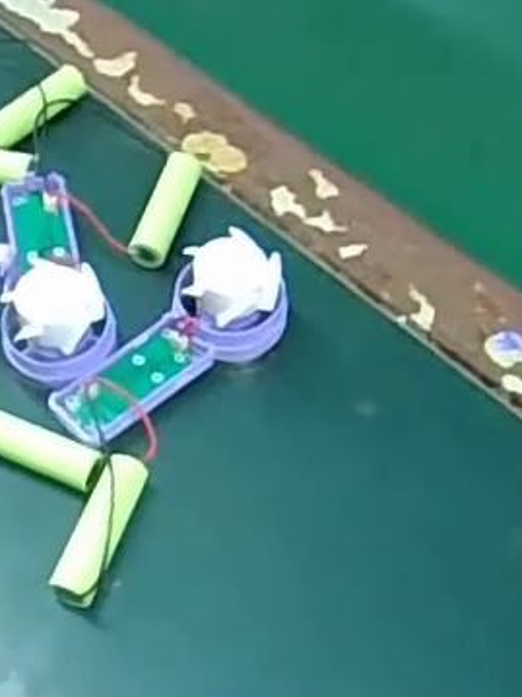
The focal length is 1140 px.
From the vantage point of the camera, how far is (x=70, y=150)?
470 mm

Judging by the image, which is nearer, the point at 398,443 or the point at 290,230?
the point at 398,443

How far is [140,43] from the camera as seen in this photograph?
0.511m

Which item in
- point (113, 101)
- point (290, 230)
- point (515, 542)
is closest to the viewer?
point (515, 542)

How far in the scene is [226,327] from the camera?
0.395 meters

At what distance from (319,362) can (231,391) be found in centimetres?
3.3

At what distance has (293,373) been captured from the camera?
408 mm

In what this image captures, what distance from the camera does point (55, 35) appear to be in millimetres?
521

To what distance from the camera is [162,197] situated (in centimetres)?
46.3

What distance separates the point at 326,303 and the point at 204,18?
29.2 centimetres

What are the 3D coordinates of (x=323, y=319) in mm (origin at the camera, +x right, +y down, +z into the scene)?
(22, -11, 426)

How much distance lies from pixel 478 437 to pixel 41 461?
0.147m

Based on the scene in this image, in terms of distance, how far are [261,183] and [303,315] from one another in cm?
6.5

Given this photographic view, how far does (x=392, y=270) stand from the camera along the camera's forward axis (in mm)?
436

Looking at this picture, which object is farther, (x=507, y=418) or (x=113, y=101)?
(x=113, y=101)

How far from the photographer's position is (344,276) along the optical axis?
1.434ft

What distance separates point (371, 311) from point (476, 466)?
2.90 inches

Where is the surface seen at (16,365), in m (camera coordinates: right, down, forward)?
(-0.085, 0.006, 0.390)

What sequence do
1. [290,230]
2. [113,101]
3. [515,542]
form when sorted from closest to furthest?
[515,542] < [290,230] < [113,101]

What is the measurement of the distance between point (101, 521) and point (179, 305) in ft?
0.280

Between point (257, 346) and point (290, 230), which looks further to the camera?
point (290, 230)

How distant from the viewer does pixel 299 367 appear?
0.410 m

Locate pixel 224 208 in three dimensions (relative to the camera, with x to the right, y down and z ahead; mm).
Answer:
(-15, -56, 462)
